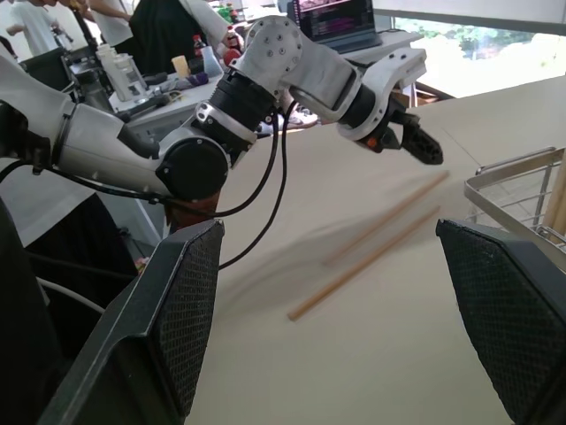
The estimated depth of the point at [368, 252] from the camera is 40.8 cm.
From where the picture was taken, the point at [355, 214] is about 47.0 cm away.
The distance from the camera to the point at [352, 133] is 38.4 cm.
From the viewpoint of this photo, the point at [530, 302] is 6.4 cm away.
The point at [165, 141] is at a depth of 32.5 cm.
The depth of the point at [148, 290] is 6.4 cm.
